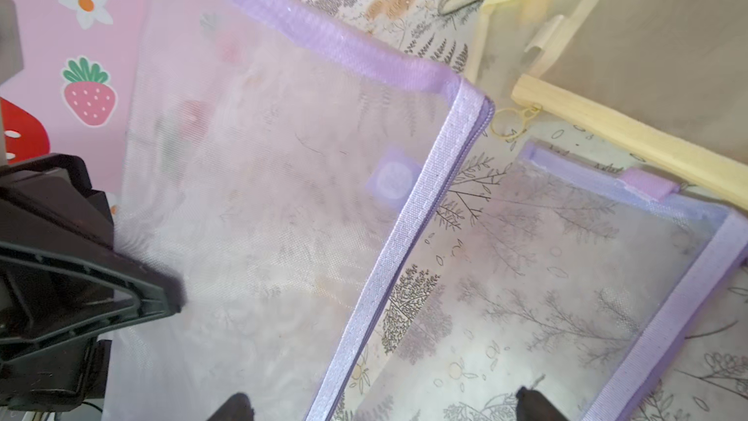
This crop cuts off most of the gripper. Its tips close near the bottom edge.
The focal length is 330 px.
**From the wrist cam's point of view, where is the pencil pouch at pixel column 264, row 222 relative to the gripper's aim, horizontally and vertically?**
left by 4.6 centimeters / up by 3.4 centimeters

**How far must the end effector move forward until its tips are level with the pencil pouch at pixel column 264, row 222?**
around 4.8 centimeters

